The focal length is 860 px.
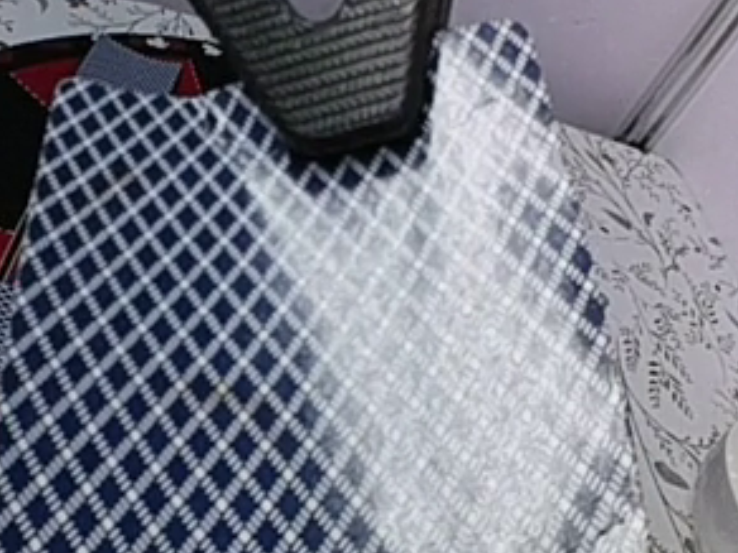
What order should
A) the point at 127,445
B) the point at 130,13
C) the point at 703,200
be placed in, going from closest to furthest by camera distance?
the point at 127,445, the point at 130,13, the point at 703,200

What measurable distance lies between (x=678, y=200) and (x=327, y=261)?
0.764 m

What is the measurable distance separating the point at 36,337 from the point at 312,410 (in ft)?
0.087

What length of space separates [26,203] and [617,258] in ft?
1.447

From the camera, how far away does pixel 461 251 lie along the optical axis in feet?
0.291

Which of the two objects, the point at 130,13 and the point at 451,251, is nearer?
the point at 451,251

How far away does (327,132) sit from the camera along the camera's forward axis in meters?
0.093

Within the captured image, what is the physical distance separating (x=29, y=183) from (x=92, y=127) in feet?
1.256

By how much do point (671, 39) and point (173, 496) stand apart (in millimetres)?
834

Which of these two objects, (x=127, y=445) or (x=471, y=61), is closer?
(x=127, y=445)

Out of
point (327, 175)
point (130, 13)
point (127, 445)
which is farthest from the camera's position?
point (130, 13)

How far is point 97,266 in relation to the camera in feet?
0.264

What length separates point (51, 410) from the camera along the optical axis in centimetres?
7.2

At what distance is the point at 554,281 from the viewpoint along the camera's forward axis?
8.7 centimetres

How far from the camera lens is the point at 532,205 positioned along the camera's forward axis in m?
0.091

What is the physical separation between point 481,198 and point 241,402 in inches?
1.34

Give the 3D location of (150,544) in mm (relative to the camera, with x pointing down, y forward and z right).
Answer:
(22, 68, -18)

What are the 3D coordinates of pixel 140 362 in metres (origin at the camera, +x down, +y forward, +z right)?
(0.008, 0.076, -0.021)

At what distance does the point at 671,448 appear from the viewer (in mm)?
535

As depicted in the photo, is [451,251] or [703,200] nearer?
[451,251]

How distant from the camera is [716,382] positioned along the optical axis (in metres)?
0.610

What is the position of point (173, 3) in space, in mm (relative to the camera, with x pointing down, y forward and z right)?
(-228, 680, -160)

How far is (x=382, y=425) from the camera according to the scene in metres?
0.079
